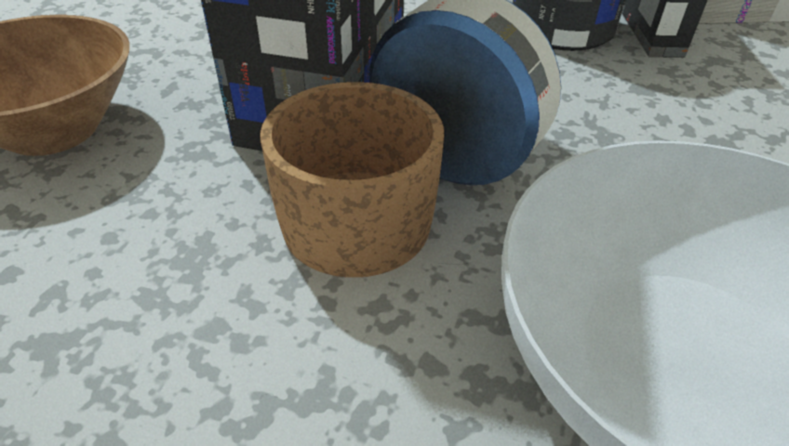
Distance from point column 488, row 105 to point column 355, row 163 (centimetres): 7.2
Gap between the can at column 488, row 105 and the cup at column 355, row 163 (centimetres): 0.8
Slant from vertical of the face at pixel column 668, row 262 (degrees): 62
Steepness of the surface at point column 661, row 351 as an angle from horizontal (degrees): 0
